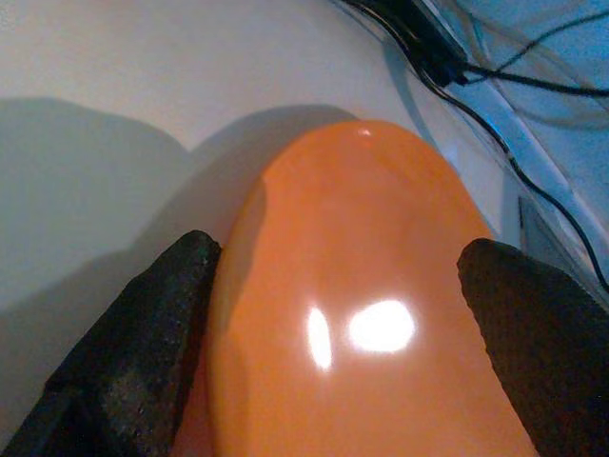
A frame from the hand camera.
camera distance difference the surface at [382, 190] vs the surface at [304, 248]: 5 centimeters
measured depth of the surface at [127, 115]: 13 centimeters
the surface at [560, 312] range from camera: 7 centimeters
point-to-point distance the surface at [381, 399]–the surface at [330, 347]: 3 centimeters
